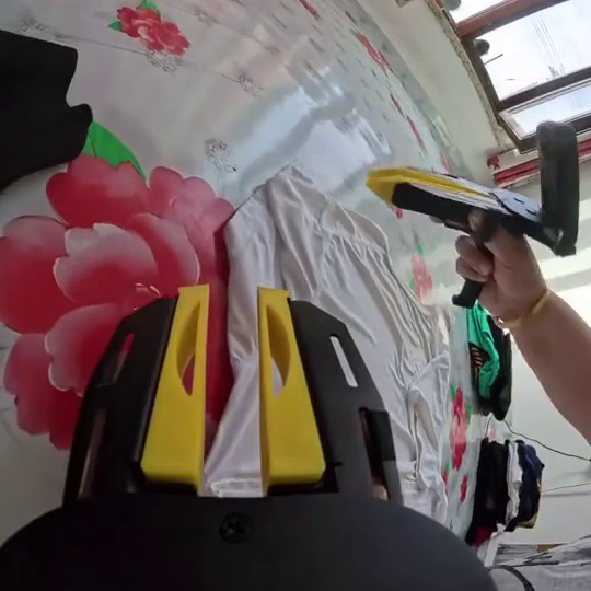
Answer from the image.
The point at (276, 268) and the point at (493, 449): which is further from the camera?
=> The point at (493, 449)
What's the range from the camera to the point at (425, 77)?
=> 1330 mm
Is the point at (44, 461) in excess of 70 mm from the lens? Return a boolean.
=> True
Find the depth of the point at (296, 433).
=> 70 mm
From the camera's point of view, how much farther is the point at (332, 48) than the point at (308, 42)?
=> 101 mm
